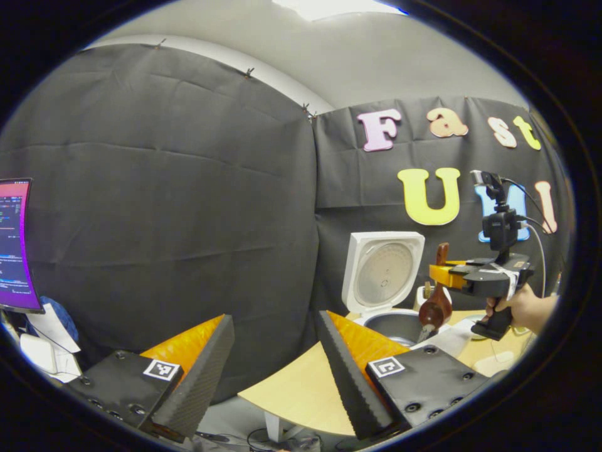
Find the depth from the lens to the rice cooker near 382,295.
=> approx. 22.2in
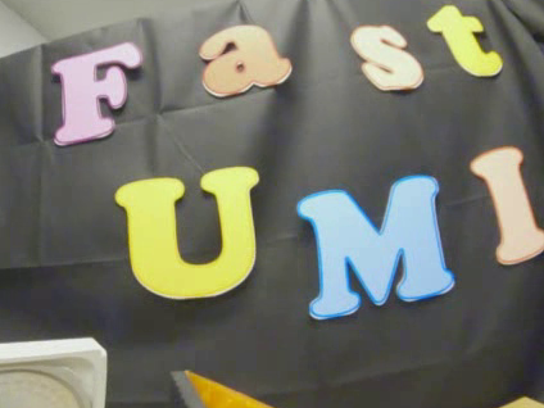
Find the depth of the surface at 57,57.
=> approx. 46.4in
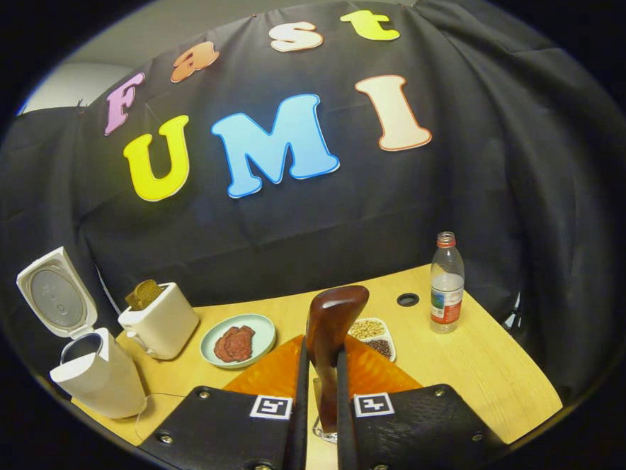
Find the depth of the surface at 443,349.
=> approx. 12.4in
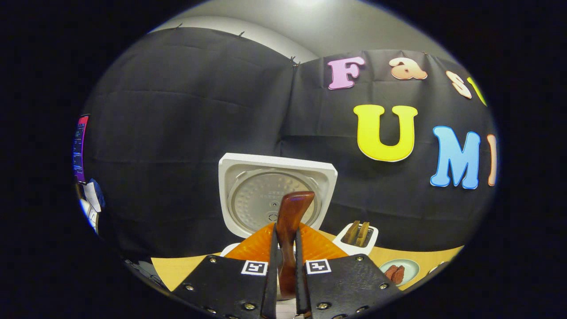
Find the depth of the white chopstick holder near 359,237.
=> approx. 12.4in
